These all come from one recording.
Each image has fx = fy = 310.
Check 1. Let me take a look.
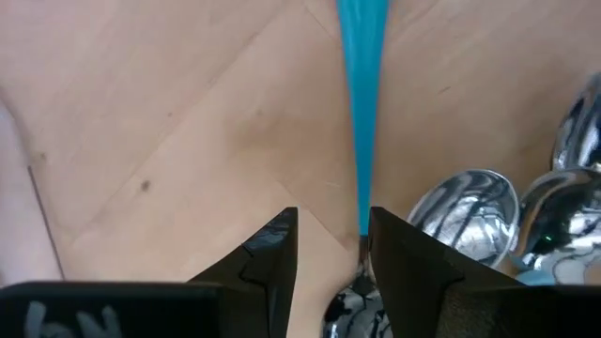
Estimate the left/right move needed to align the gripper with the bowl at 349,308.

Taken left-right from the claw, the bowl at 349,308 is located 1.2 cm to the right.

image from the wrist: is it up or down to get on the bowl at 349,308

In this camera frame, the fingers aim at the bowl at 349,308 once they move down.

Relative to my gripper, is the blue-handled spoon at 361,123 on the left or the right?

Relative to the gripper, the blue-handled spoon at 361,123 is on the right.

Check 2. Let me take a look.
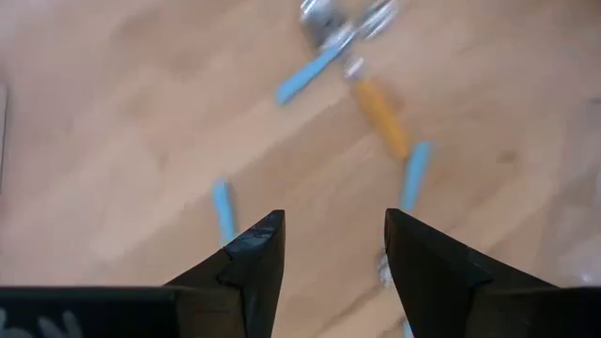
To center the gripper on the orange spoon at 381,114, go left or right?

Compared with the jaws, the orange spoon at 381,114 is off to the right.

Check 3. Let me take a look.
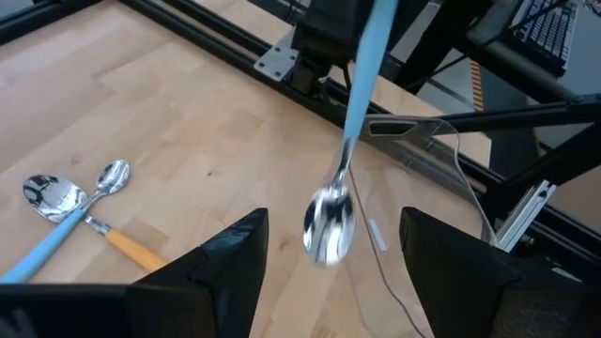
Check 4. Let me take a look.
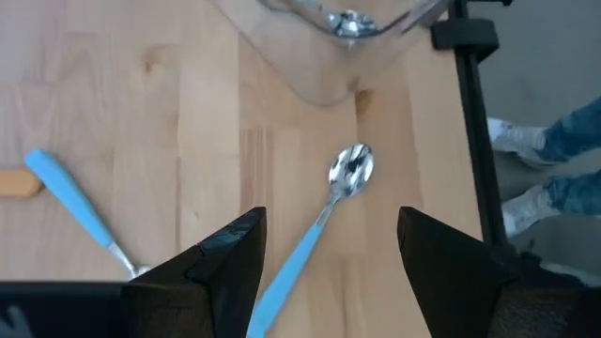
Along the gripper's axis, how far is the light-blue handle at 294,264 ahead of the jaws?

Measured along the approach axis, the fingertips are short of the light-blue handle at 294,264 by 8.4 cm.

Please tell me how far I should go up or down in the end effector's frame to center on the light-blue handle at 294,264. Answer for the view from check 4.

In tool coordinates, the vertical delta from the gripper's pointing axis to the light-blue handle at 294,264 is 8.0 cm down.

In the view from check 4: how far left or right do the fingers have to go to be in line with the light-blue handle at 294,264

Measured left/right from the fingertips, the light-blue handle at 294,264 sits 1.7 cm to the left.

